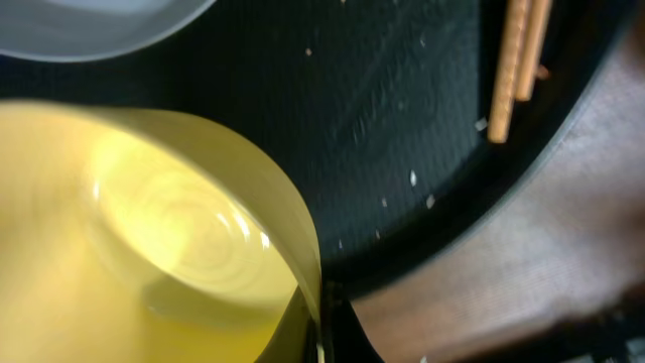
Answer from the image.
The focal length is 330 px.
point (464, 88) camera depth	6.4 inches.
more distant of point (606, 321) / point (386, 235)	Point (606, 321).
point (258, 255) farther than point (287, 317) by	2.7 inches.
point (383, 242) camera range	7.3 inches.
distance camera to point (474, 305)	8.2 inches.
